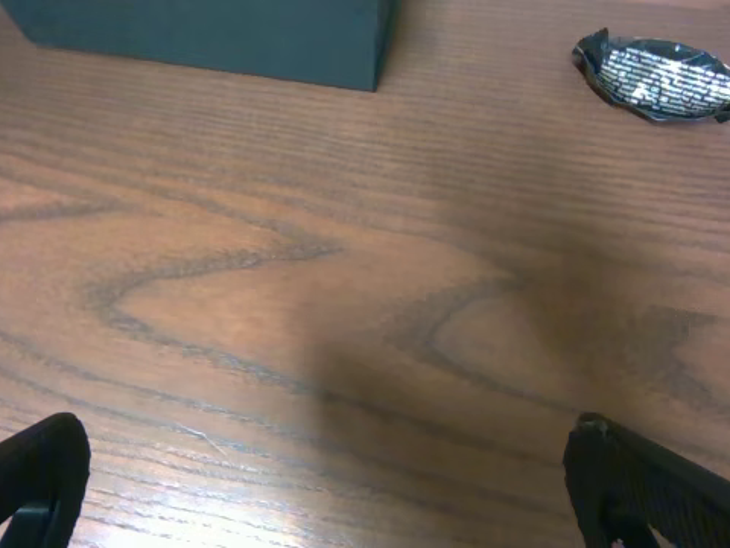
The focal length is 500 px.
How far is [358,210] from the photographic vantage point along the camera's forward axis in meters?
0.230

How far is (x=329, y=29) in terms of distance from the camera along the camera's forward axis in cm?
22.1

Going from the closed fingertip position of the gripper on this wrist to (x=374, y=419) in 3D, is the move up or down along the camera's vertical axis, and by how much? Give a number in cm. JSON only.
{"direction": "down", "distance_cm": 2.3}

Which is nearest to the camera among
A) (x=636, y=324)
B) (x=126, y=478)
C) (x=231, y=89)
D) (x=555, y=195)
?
(x=126, y=478)

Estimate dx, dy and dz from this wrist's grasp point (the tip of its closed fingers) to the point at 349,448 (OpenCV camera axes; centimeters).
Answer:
(0.2, 3.3, 9.7)

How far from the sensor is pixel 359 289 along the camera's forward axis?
216 millimetres

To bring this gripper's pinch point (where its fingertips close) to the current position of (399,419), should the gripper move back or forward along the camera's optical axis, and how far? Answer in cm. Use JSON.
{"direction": "forward", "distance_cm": 10.2}

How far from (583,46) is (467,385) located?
6.97 inches

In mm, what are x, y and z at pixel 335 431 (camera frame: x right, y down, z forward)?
(-12, 62, 194)

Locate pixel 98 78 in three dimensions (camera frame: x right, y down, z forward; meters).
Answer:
(-0.147, -0.108, 0.258)

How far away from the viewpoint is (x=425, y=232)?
0.227m

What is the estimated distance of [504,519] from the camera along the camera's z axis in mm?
184

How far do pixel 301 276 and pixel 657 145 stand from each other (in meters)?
0.181

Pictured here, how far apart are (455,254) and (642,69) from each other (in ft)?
0.409

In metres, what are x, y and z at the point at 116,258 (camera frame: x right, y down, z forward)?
(-0.115, -0.007, 0.219)

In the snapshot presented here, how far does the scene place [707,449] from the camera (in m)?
0.195

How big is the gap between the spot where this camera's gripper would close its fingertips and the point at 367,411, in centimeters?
10.5

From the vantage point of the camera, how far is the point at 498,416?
19.8 centimetres

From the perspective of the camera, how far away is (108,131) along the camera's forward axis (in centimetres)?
24.5

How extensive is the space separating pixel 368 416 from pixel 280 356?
43mm

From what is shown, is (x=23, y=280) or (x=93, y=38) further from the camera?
(x=93, y=38)

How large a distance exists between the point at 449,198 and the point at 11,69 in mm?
253

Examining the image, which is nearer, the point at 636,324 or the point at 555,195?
the point at 636,324

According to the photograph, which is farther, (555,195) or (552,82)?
(552,82)

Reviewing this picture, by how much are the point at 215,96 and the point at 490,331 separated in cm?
18.1

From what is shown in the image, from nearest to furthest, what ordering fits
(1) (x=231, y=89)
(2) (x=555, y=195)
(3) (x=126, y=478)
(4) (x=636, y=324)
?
(3) (x=126, y=478) → (4) (x=636, y=324) → (2) (x=555, y=195) → (1) (x=231, y=89)

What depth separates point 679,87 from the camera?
0.772ft
